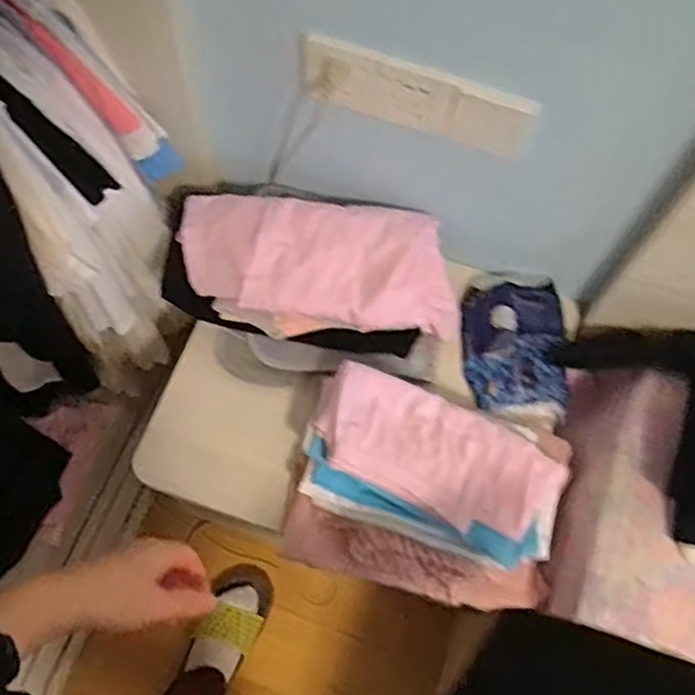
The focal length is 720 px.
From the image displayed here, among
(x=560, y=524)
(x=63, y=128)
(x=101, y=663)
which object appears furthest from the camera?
(x=101, y=663)

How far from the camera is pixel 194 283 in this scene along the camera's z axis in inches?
37.17

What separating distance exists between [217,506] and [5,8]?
0.63 metres

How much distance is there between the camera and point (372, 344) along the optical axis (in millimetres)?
952

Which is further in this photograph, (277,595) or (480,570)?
(277,595)

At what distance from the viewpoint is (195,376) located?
0.98 meters

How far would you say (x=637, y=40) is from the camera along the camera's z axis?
36.92 inches

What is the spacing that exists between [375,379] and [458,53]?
46.4 cm

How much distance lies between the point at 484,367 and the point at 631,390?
0.18 metres

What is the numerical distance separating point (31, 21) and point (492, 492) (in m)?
0.72

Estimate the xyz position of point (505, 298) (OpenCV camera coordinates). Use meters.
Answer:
(0.215, -0.067, 0.984)

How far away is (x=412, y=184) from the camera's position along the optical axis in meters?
1.10

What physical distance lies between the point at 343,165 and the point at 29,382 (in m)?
0.60

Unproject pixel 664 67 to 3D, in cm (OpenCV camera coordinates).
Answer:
(41.1, -36.3, 93.8)

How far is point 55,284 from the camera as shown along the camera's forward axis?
89.6 cm

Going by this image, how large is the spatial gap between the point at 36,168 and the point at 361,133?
0.46 metres

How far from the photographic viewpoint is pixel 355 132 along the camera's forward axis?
40.97 inches

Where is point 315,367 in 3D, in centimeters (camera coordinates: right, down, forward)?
(-4.1, 2.7, 94.2)

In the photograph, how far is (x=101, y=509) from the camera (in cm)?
123.0

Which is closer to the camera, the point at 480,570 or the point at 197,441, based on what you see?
the point at 480,570

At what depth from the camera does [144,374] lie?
1204 mm

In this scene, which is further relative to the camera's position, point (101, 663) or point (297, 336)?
point (101, 663)

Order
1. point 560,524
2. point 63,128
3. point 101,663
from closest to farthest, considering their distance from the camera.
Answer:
point 63,128, point 560,524, point 101,663
